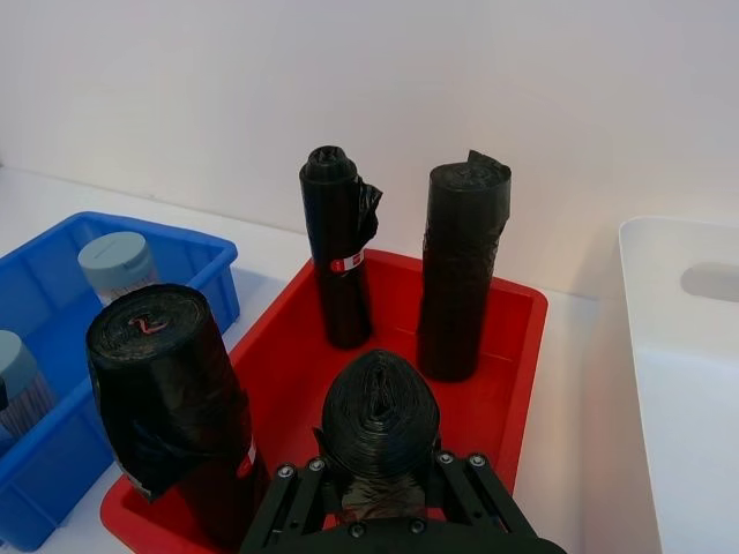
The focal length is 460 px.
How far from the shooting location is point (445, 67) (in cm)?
34.9

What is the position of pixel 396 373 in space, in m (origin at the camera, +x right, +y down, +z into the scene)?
(0.010, 0.031, 0.149)

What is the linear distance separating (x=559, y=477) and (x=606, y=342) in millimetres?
92

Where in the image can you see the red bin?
(508, 335)

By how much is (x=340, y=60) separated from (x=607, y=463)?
0.344m

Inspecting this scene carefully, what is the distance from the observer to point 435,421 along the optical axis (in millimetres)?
143

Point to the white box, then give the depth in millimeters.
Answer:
[693,382], 335 millimeters

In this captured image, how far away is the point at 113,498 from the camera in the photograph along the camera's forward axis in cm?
21.3

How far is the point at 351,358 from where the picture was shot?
0.367 m

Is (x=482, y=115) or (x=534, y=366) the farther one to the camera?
(x=482, y=115)

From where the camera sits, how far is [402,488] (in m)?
0.133

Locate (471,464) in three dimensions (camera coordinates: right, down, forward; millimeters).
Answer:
(30, 54, 132)

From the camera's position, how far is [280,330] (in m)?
0.320

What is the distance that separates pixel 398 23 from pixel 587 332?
0.291 metres

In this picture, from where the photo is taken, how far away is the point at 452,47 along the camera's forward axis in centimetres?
33.8

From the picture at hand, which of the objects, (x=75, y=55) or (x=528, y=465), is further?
(x=75, y=55)

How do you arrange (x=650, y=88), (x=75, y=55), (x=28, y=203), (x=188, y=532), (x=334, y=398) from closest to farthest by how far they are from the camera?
(x=334, y=398), (x=188, y=532), (x=650, y=88), (x=75, y=55), (x=28, y=203)

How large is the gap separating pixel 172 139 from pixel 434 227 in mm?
368

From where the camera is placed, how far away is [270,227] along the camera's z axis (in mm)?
527
